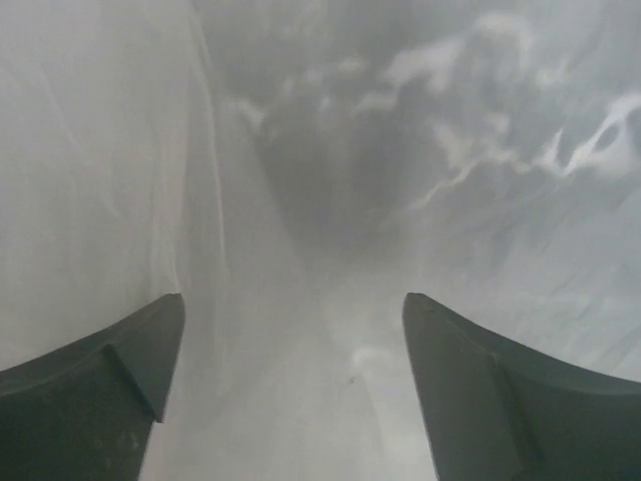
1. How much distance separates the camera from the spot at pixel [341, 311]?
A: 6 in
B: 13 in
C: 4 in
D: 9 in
D: 9 in
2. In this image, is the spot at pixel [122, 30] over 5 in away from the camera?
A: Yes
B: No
A: Yes
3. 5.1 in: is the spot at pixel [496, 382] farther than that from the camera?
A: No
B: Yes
A: No
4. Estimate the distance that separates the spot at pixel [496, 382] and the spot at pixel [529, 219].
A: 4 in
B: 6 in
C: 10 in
A: 4 in
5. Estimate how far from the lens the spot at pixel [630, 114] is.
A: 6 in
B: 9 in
A: 6 in
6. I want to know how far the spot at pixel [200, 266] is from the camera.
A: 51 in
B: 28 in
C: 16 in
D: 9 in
D: 9 in
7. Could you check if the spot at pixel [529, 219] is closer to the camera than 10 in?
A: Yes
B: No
A: Yes
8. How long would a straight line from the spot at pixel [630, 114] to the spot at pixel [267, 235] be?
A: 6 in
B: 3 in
A: 6 in
